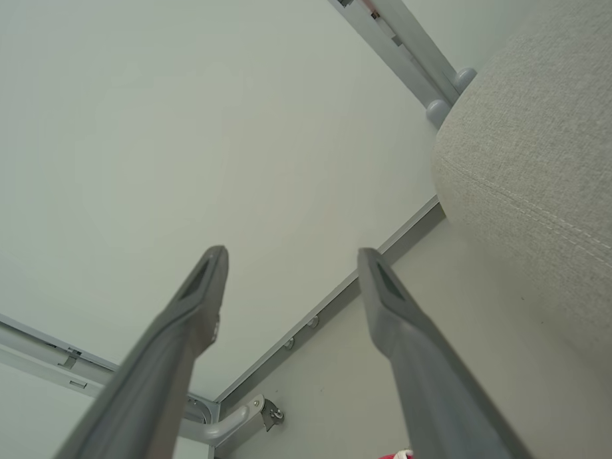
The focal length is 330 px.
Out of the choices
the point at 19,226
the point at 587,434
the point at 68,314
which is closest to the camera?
the point at 587,434

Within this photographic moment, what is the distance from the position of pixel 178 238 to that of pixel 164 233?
0.102ft

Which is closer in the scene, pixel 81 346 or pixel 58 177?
pixel 58 177

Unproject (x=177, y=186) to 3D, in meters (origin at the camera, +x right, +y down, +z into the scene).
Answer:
(-0.257, -0.086, 0.638)

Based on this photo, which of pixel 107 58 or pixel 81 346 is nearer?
pixel 107 58

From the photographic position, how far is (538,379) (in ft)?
1.44

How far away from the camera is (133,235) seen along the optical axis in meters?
0.67

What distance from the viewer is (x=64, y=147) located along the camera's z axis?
57.5 cm

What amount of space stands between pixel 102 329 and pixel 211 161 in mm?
516

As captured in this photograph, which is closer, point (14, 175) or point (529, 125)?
point (529, 125)

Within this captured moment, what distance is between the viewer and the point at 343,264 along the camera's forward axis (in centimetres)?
75.2

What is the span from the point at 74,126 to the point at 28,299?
1.435 ft

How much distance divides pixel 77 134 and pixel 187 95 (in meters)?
0.22

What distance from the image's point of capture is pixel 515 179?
253 millimetres

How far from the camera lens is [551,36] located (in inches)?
10.82

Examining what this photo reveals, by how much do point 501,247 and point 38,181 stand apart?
0.77m

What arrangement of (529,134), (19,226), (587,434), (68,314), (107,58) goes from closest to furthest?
(529,134)
(587,434)
(107,58)
(19,226)
(68,314)

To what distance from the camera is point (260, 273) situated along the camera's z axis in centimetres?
74.5

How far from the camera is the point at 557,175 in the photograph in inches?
8.70

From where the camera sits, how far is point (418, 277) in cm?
71.1

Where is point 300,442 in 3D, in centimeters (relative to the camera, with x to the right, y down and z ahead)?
(-1.1, 45.6, 68.9)

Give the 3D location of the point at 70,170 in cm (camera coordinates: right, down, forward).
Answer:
(-45.8, -11.5, 59.5)
